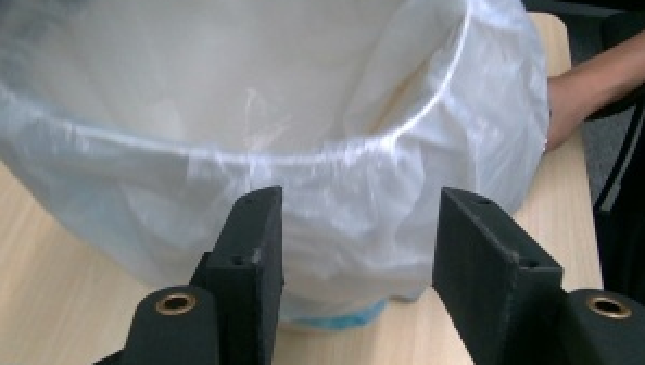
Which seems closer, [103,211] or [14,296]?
[103,211]

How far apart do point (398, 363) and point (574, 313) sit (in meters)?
0.312

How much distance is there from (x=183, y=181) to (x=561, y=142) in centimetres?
33.2

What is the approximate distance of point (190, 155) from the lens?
0.542 ft

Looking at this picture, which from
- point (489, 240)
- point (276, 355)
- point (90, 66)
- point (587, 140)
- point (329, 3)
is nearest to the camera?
point (489, 240)

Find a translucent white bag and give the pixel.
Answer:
[185, 137]

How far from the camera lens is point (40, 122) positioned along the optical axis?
0.178 m

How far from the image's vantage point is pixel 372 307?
310 mm

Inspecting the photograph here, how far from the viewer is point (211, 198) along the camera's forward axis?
0.166 metres

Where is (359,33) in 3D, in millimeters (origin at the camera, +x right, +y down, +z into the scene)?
(25, -99, 317)

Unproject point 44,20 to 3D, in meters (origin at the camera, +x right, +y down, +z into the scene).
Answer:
(-0.132, -0.077, 0.224)

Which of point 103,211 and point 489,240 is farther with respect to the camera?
point 103,211

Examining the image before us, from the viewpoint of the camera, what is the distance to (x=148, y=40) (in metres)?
0.294

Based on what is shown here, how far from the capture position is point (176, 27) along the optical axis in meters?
0.308

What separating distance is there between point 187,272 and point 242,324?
0.117m

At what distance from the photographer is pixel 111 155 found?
6.76 inches

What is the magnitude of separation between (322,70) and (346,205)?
0.209 meters

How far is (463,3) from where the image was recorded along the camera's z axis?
0.674ft
